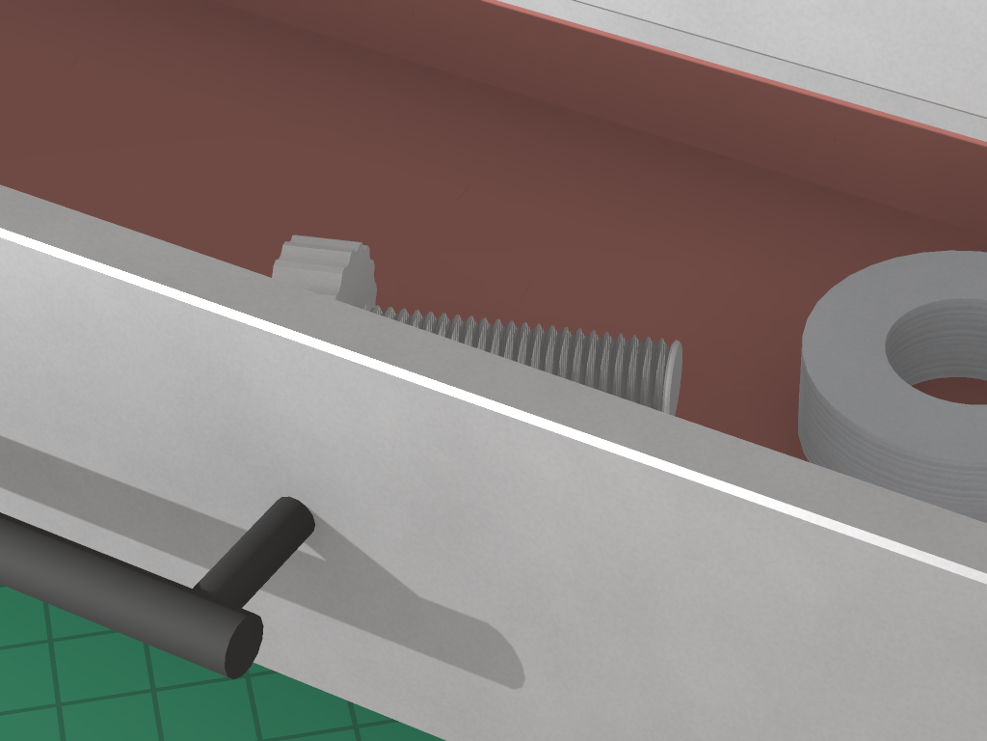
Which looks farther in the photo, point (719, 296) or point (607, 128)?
point (607, 128)

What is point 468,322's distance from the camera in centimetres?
56.5

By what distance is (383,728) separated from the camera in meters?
0.67

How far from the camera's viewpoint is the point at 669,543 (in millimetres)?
462

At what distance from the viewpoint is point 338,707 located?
0.67m

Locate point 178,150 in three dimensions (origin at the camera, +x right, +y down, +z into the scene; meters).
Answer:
(-0.068, -0.047, 0.656)

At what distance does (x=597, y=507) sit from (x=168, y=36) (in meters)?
0.26

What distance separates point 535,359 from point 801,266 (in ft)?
0.27

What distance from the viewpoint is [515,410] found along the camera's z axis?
0.47m

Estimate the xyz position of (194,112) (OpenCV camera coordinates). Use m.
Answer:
(-0.065, -0.056, 0.668)

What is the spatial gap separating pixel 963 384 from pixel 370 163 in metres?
0.14

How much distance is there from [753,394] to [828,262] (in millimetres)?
46

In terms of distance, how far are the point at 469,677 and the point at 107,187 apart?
0.604 feet

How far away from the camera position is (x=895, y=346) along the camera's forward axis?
0.58 m

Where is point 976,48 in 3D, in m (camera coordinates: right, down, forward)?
(0.077, -0.052, 0.490)

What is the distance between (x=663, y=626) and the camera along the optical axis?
473 mm

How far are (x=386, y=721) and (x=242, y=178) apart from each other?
123 millimetres

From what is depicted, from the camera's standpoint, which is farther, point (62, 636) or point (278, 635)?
point (62, 636)

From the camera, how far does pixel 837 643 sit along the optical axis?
45.6 cm

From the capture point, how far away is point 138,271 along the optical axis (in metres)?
0.49

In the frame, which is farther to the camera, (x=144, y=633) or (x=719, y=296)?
(x=719, y=296)

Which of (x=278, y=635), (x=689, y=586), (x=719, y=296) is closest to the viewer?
(x=689, y=586)

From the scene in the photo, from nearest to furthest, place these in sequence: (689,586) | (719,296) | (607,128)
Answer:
1. (689,586)
2. (719,296)
3. (607,128)
